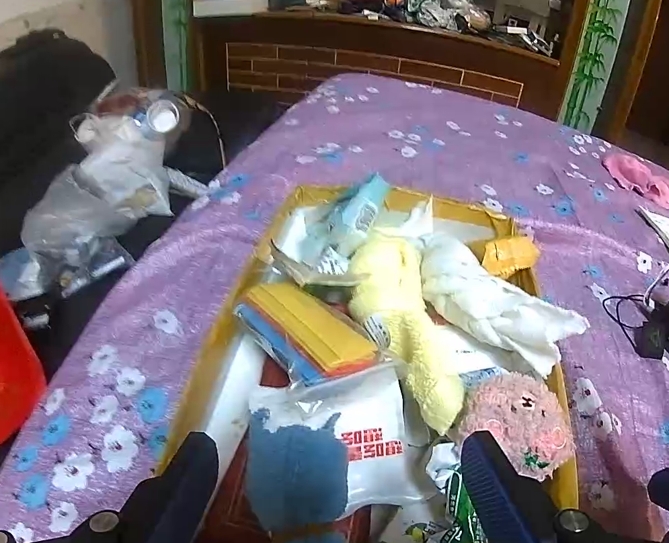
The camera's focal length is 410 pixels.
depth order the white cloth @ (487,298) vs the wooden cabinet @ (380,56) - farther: The wooden cabinet
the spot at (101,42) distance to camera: 1.243 m
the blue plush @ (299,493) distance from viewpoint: 0.127 m
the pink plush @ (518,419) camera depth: 0.160 m
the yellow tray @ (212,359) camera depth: 0.205 m
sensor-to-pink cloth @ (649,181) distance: 0.528 m
